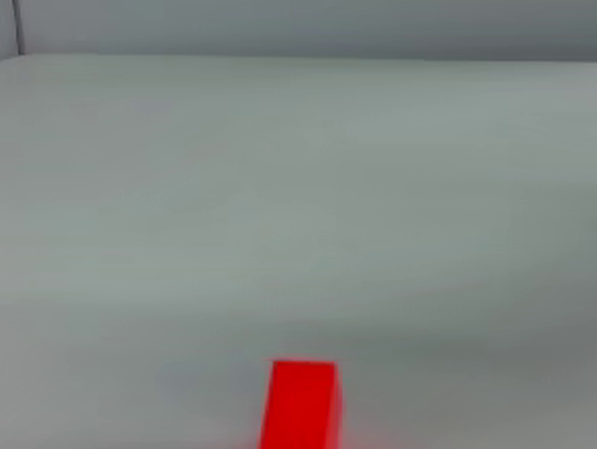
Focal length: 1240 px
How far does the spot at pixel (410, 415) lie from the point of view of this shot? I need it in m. 0.328m.
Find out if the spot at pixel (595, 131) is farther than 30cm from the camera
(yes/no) Yes.
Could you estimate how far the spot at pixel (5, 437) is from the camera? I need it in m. 0.324m.
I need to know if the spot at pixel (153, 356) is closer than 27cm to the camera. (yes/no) No.
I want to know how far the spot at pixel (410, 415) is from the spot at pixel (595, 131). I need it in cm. 27.6cm.
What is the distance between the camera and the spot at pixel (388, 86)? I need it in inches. 26.3in.
